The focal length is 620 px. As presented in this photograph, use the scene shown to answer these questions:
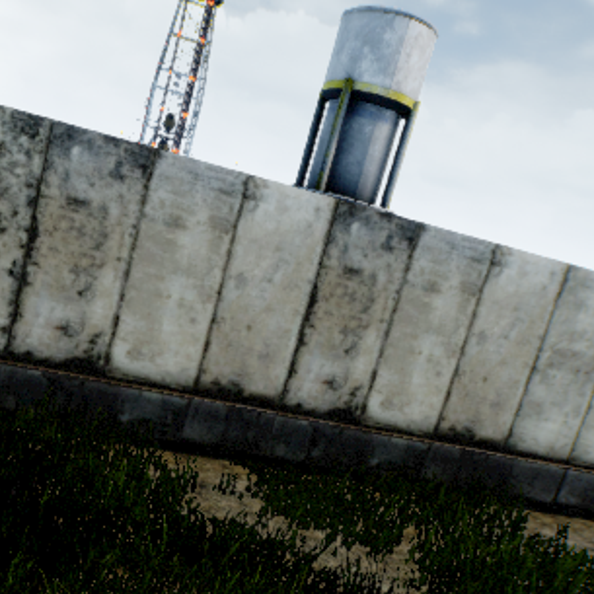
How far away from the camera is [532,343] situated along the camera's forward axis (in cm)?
970

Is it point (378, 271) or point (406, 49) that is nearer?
point (378, 271)

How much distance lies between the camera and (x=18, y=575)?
4157 millimetres

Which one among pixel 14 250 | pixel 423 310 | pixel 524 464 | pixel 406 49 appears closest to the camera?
pixel 14 250

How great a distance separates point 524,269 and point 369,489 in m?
3.84

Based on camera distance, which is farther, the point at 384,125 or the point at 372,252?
the point at 384,125

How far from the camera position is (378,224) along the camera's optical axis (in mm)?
8575

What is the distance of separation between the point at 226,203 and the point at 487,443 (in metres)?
5.40

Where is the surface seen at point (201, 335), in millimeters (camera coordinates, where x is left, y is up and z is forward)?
(1270, -517, 8074)

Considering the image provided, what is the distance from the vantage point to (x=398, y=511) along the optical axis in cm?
827

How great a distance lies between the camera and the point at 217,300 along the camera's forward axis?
8.05 m

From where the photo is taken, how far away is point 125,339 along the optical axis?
7.76 m

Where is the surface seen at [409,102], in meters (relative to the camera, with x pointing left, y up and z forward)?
(-4.56, 8.09, 27.40)

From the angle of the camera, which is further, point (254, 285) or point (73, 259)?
point (254, 285)

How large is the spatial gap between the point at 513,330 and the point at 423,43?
20597mm

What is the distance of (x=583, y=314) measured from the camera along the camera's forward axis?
32.4 ft

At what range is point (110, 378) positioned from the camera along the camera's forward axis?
306 inches

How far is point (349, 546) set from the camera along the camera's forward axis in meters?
6.98

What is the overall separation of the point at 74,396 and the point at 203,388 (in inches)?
66.4

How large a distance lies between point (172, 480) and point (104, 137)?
13.5 feet

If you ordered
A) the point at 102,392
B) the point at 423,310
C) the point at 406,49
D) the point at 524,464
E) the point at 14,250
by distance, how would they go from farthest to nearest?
the point at 406,49 > the point at 524,464 > the point at 423,310 > the point at 102,392 > the point at 14,250

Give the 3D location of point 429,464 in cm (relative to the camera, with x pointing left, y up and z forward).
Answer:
(-192, -250, 950)

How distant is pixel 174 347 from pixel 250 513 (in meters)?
2.29
